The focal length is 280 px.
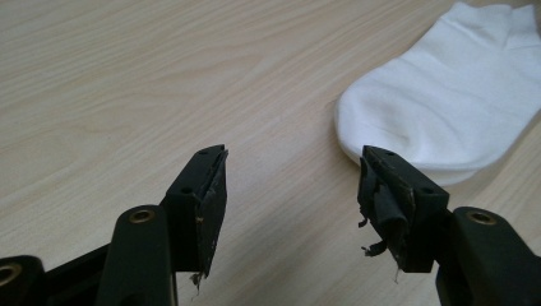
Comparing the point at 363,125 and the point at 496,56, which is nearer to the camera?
the point at 363,125

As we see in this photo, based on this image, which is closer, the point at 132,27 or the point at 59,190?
the point at 59,190

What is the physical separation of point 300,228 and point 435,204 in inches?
2.77

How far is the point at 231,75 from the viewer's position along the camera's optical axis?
179 mm

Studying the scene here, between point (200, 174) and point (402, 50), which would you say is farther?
point (402, 50)

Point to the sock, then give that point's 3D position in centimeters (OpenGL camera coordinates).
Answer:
(449, 101), at (10.8, 3.1, -16.6)

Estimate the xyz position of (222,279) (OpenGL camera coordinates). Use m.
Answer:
(-0.020, -0.054, -0.117)

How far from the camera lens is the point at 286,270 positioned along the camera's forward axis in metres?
0.120

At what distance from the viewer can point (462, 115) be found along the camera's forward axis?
6.38 inches

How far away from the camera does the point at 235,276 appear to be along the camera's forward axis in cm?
11.9

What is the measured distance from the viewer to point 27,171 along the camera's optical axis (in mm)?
141

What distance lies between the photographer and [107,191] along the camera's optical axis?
13.6 centimetres

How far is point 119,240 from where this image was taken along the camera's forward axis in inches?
2.31

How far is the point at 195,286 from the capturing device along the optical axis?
0.114m

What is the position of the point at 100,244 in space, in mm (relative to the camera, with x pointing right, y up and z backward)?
(-76, -41, -123)

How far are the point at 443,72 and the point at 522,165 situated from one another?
0.227 ft

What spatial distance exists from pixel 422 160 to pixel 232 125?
4.01 inches

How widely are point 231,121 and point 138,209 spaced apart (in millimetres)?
98
